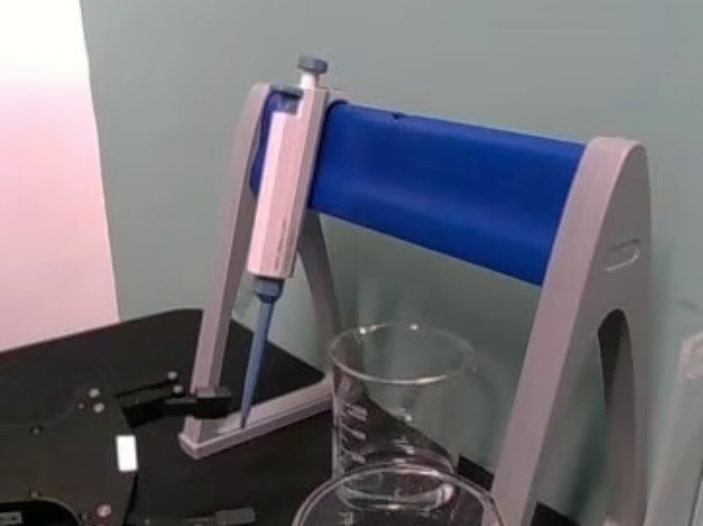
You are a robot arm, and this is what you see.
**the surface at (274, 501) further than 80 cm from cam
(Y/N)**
N.

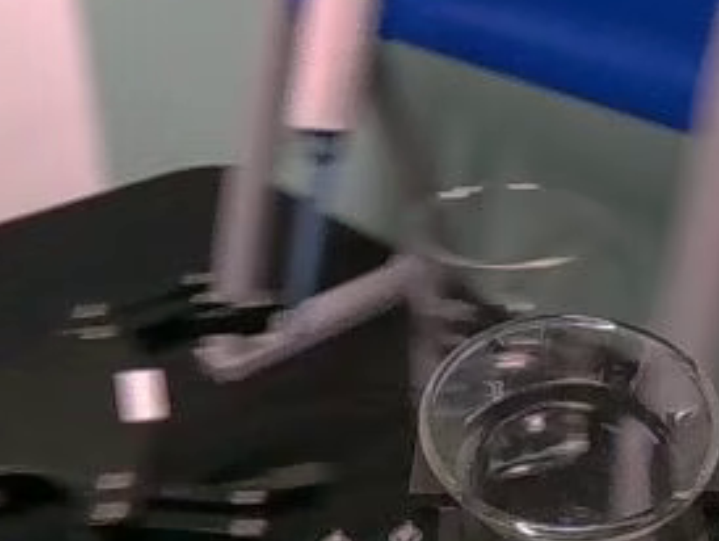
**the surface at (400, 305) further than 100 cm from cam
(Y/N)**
N.

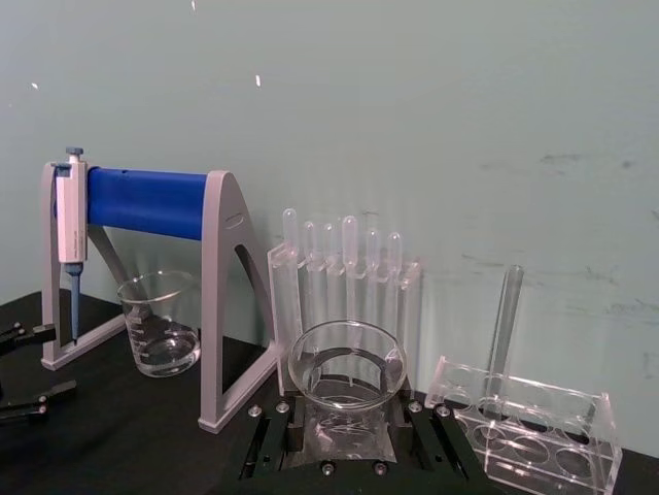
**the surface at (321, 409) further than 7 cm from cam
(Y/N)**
Y.

